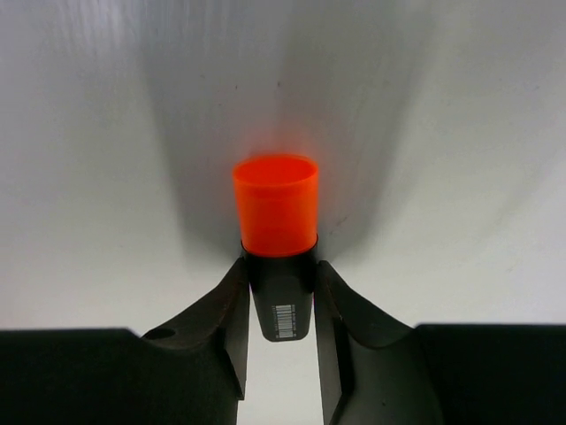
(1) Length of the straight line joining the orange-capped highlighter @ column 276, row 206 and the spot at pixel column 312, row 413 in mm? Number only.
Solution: 238
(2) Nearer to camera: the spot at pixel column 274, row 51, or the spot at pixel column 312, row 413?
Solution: spot at pixel column 274, row 51
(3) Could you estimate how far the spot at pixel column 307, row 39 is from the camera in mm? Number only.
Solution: 87
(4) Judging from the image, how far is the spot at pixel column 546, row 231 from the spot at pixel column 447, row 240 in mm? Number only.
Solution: 39
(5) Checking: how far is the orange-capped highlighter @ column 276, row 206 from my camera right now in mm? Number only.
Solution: 106
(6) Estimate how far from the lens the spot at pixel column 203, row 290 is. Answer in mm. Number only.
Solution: 161
